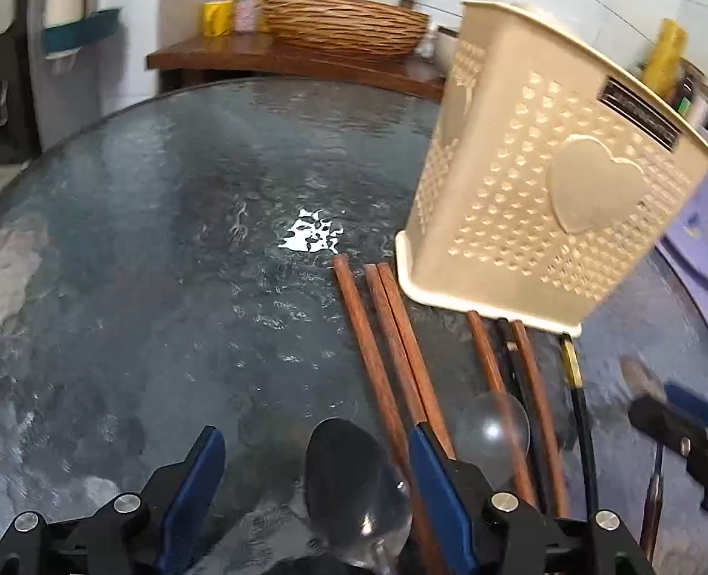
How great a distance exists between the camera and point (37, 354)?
12.9 cm

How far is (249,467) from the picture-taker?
0.124 m

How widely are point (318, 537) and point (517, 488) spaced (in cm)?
8.9

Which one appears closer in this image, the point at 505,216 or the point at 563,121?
the point at 563,121

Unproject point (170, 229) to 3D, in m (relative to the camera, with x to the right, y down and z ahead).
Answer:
(-0.111, -0.038, 0.206)

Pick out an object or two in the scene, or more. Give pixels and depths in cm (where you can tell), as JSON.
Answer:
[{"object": "woven bowl", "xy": [339, 29], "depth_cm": 61.2}, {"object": "metal spoon", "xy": [357, 490], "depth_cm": 10.8}, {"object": "round glass table", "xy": [139, 290]}, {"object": "cream perforated utensil basket", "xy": [545, 199], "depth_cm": 14.9}]

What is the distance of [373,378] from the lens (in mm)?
157

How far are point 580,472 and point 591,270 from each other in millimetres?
108

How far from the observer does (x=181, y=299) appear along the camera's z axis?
17.1cm

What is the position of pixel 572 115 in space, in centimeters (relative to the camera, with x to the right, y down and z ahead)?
(8.7, -7.1, 11.8)

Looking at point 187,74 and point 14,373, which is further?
point 187,74

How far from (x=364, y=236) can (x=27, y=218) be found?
0.246 metres

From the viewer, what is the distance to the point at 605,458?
0.521ft

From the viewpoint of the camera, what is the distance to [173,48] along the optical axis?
0.642 meters

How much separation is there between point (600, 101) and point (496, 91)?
0.153 feet

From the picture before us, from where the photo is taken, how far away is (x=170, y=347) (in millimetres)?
151

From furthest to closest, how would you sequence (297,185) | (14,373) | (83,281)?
(297,185) > (83,281) > (14,373)

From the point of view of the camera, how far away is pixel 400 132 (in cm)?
39.8
